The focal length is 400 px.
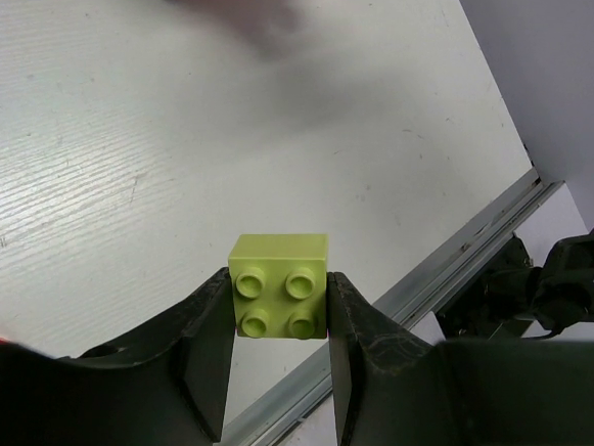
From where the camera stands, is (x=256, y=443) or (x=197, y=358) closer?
(x=197, y=358)

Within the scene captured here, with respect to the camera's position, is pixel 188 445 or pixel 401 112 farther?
pixel 401 112

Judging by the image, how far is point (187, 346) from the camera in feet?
0.270

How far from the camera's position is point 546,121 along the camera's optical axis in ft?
2.103

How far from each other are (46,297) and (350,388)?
10.42 inches

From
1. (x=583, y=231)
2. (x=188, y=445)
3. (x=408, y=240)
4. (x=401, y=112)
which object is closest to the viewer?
(x=188, y=445)

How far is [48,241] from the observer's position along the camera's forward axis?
0.279m

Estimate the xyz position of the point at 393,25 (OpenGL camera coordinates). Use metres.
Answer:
(0.122, 0.251, -0.512)

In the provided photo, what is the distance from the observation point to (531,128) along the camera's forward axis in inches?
25.96

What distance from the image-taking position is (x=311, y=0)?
17.59 inches

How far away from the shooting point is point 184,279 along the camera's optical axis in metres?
0.323

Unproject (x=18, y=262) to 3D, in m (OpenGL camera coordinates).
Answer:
(-0.188, -0.027, -0.268)

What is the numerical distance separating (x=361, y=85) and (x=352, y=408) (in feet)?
1.423

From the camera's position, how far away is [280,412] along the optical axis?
0.348m

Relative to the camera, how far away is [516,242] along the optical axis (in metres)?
0.557

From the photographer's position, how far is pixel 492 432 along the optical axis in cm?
3.1

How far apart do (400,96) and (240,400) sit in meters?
0.386

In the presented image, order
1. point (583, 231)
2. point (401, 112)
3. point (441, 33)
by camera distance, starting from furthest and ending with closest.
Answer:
1. point (583, 231)
2. point (441, 33)
3. point (401, 112)

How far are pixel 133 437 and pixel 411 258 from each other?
0.426 metres

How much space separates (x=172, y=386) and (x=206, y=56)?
1.155ft

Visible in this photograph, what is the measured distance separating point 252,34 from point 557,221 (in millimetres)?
544

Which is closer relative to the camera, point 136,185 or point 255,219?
point 136,185

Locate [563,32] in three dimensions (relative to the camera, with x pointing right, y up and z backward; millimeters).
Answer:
(382, 273, -575)
